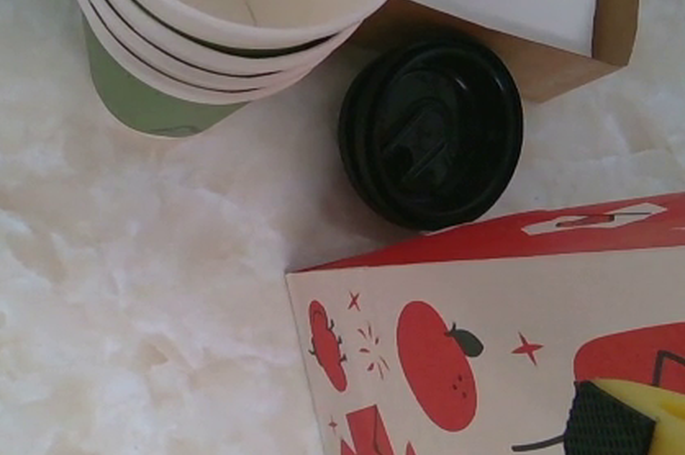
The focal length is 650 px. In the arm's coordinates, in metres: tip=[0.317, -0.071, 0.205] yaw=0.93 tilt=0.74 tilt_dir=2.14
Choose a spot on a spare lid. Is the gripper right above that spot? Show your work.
Spare lid: pixel (431, 126)
Where the gripper would land: (110, 349)
Offset right in the image ≈ 0.144 m
Offset up in the image ≈ 0.105 m
Image right, in the arm's axes = (cos(yaw), sin(yaw)) = (cos(0.93), sin(0.93)) = (0.598, 0.802)
Image up, in the arm's axes = (-sin(yaw), cos(yaw)) = (-0.802, 0.598)
Move = offset right × image right + offset up × image up = 0.144 × (0.598, 0.802) + 0.105 × (-0.802, 0.598) = (0.002, 0.178) m
Goal = tip + move = (0.317, -0.071) + (0.002, 0.178) = (0.319, 0.107) m
Distance to move = √(0.002² + 0.178²) = 0.178 m
Lined up (within 0.02 m)? 0.178 ≥ 0.02, so no
